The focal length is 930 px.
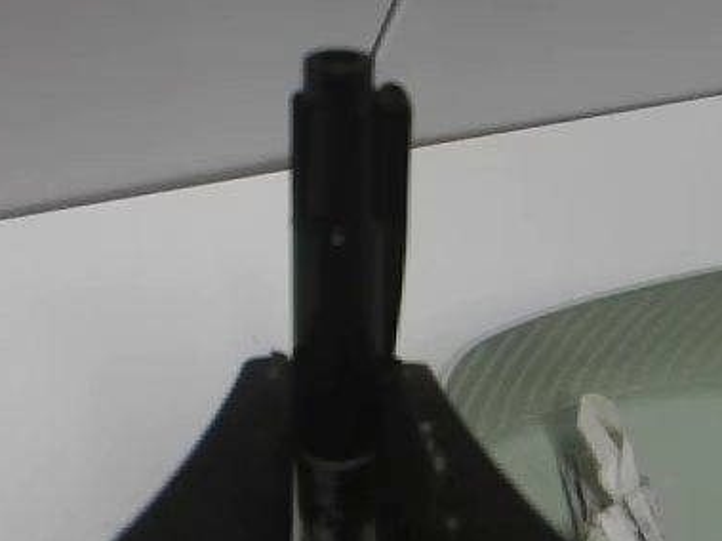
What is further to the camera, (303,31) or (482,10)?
(482,10)

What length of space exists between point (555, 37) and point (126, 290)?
0.669 feet

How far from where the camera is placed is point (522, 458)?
1.198ft

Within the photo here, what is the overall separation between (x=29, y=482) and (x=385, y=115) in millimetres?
255

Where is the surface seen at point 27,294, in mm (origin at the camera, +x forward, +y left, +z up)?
(345, 124, -9)

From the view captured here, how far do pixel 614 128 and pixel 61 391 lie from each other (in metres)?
0.293

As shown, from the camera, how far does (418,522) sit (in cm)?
8.9

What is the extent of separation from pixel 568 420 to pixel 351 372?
0.271 m

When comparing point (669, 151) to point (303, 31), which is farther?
point (669, 151)

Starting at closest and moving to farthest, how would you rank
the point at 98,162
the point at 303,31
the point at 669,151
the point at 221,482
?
1. the point at 221,482
2. the point at 303,31
3. the point at 98,162
4. the point at 669,151

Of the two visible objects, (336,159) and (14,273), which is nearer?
(336,159)

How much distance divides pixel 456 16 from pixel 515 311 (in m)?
0.127

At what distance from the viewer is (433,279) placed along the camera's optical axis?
1.308 ft

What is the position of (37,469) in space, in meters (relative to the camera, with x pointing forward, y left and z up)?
(0.318, 0.108, -0.066)

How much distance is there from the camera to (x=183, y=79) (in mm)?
322

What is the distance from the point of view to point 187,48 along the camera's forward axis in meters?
0.308

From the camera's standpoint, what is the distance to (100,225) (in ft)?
1.202

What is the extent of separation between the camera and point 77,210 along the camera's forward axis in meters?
0.367

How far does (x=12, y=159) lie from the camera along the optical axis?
1.071 feet

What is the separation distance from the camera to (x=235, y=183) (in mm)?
394

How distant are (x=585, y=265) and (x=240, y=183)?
0.513 feet

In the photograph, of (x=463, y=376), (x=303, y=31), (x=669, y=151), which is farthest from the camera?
(x=669, y=151)

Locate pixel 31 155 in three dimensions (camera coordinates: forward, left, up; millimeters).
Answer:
(329, 118, 41)
